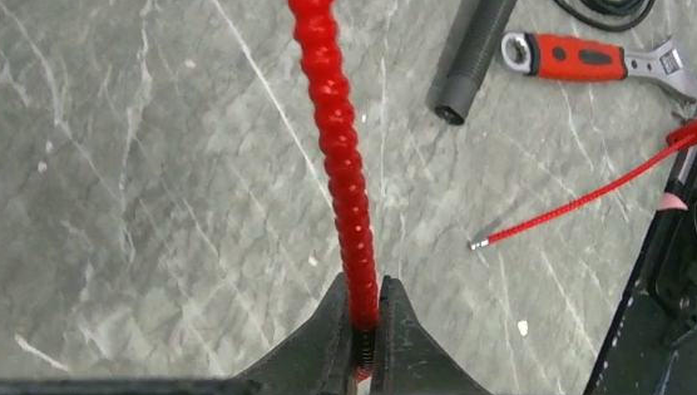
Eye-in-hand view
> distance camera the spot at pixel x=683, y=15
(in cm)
53 centimetres
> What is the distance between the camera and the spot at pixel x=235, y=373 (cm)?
29 centimetres
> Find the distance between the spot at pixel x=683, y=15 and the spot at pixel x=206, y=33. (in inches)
19 inches
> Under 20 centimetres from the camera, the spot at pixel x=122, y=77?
nope
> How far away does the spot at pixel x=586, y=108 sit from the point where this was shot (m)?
0.44 metres
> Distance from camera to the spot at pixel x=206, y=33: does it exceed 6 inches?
yep
